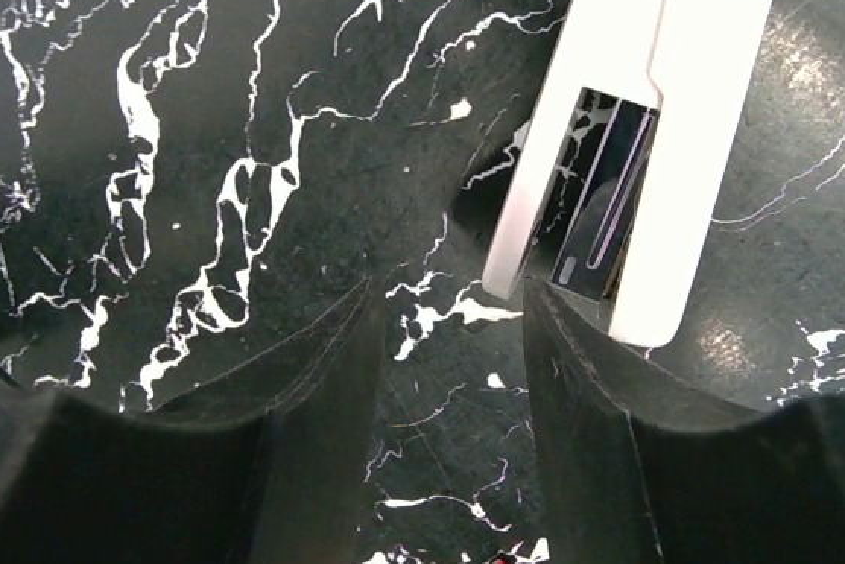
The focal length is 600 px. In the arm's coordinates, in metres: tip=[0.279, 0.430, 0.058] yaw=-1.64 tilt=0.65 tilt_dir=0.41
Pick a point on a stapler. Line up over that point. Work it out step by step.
Stapler: pixel (672, 2)
Going straight down, the gripper lands at: (494, 244)
Error right in the image: about 0.044 m
Error up in the image: about 0.069 m
Image right, in the arm's axes = (cos(yaw), sin(yaw)) = (cos(-1.64), sin(-1.64)) = (-0.069, -0.998)
Image up, in the arm's axes = (-sin(yaw), cos(yaw)) = (0.998, -0.069)
Move = error right * image right + error up * image up = 0.044 * (-0.069, -0.998) + 0.069 * (0.998, -0.069) = (0.066, -0.049) m
Target = tip + move = (0.279, 0.430) + (0.066, -0.049) = (0.345, 0.381) m
Length of the move = sqrt(0.066^2 + (-0.049)^2) = 0.082 m
Lined up to begin with (within 0.02 m)? 0.082 >= 0.02, so no
